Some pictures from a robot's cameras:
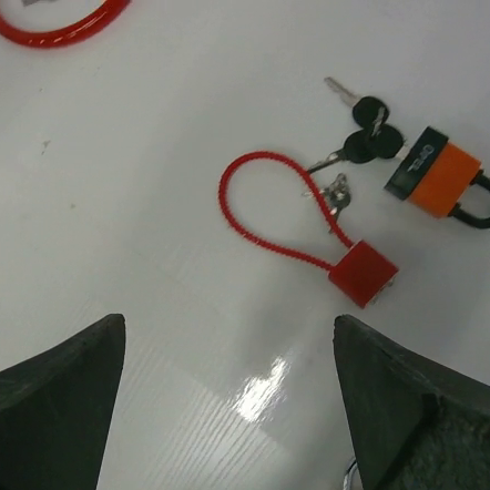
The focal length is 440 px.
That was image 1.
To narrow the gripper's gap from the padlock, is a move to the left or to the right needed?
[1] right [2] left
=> 1
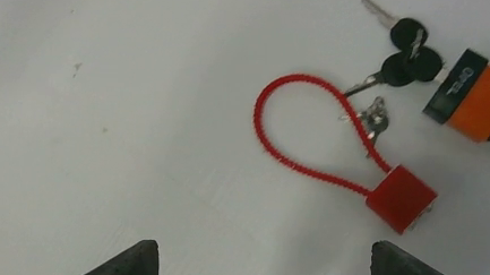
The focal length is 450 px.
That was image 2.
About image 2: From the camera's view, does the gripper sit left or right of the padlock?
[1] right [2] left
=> 2
